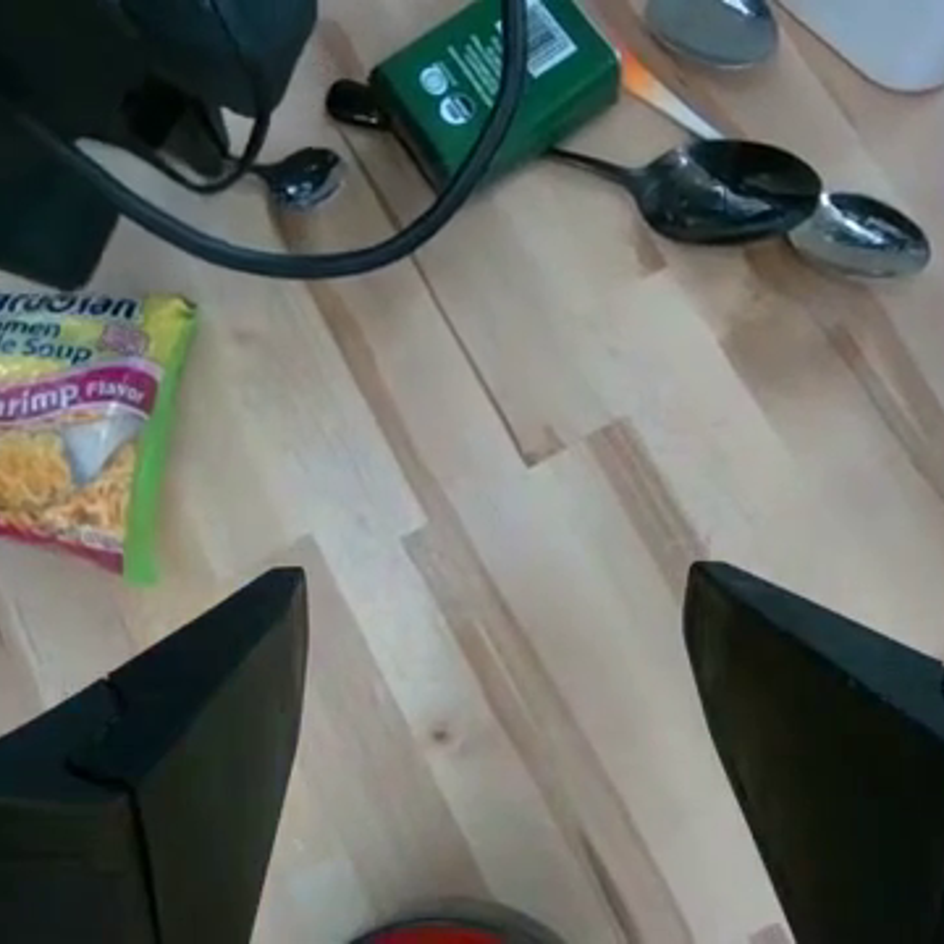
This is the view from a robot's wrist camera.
**The gripper tips — how far from the packet @ (14, 381)?**
279 millimetres

**From the camera, how far is the green box @ (433, 79)?**
327 millimetres

**In end-effector terms, how much left/right and up/down until the tool tip points at the green box @ (433, 79)?**
Left by 11 millimetres, up by 80 millimetres

